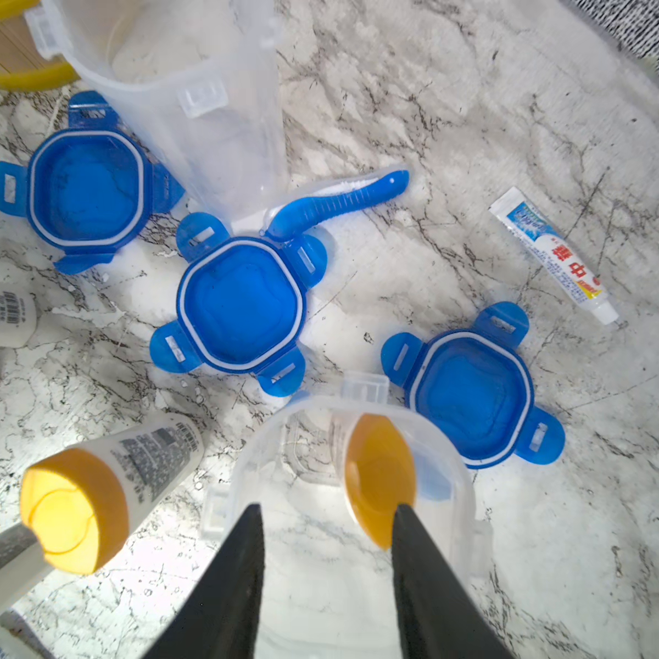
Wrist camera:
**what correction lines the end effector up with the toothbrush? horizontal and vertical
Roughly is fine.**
right by 1 centimeter, up by 5 centimeters

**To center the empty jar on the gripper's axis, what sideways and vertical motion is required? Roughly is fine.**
left by 4 centimeters, up by 10 centimeters

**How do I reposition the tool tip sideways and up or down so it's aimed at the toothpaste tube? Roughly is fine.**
right by 16 centimeters, up by 1 centimeter

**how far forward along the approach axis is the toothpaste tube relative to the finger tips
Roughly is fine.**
19 centimeters

